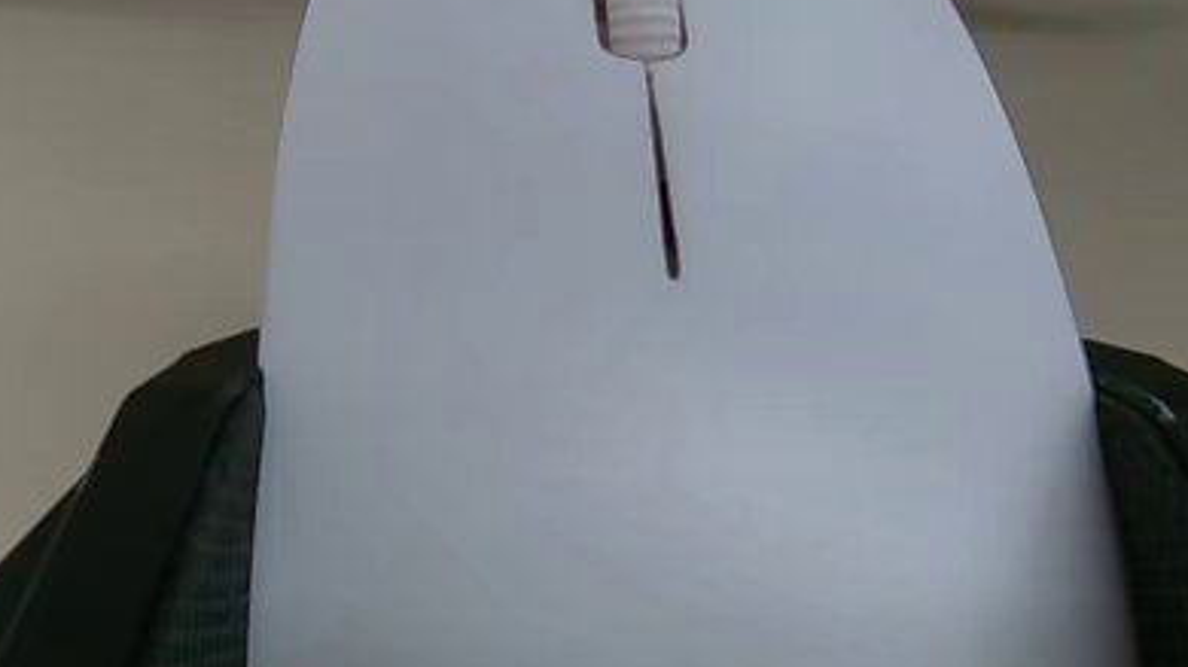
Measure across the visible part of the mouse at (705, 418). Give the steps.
Actual size ≈ 5.4 cm
Endpoints: (269, 418), (1092, 418)
Size in the image = 1092 − 269 = 823 px
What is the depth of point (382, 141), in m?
0.092
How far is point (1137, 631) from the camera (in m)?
0.074
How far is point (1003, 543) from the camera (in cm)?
7.4
